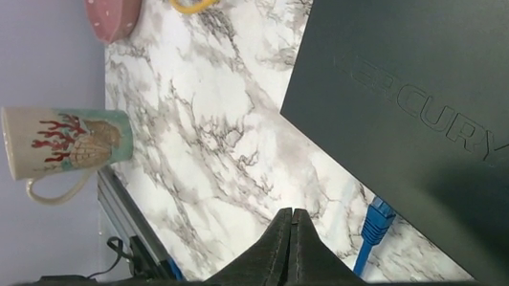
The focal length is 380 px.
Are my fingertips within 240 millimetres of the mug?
Nope.
